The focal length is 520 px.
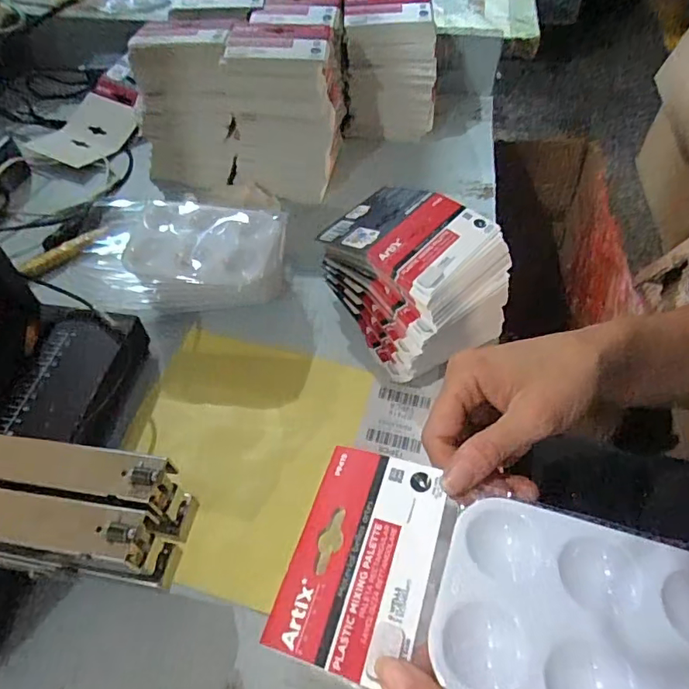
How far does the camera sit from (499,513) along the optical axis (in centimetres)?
25.0

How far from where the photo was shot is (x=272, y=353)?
0.47 m

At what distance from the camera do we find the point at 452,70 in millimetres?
700

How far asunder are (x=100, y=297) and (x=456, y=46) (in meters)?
0.55

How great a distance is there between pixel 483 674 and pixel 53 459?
240 mm

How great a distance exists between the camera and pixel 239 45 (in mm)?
507

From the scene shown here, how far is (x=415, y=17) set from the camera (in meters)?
0.58

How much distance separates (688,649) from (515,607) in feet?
0.21

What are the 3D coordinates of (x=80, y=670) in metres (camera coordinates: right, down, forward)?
(-0.162, 0.200, 0.330)

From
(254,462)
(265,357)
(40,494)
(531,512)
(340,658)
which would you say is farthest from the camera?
(265,357)

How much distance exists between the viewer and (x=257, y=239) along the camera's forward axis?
1.487 feet

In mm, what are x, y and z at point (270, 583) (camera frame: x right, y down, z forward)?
(-49, 158, 353)

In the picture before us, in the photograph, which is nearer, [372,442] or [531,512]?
[531,512]

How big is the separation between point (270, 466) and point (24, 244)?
38.4 centimetres

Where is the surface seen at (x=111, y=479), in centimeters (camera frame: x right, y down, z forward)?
(-12.4, 7.2, 28.2)

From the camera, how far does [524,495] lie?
27.0cm

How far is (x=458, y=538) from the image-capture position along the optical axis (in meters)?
0.25

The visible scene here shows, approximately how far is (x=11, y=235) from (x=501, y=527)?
0.57 m

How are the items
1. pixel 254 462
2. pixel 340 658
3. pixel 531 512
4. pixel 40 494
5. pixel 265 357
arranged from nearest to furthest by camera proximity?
pixel 340 658, pixel 531 512, pixel 40 494, pixel 254 462, pixel 265 357

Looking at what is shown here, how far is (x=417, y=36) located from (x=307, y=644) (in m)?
0.61

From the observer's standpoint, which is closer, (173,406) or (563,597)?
(563,597)

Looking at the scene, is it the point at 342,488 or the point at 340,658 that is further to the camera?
the point at 342,488

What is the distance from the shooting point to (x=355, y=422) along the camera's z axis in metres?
0.43
